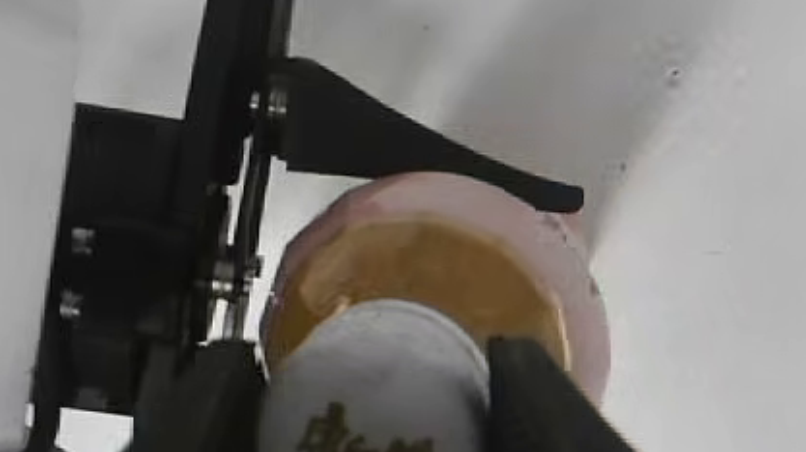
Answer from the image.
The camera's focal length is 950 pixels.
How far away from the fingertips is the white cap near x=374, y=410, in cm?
roughly 2.6cm
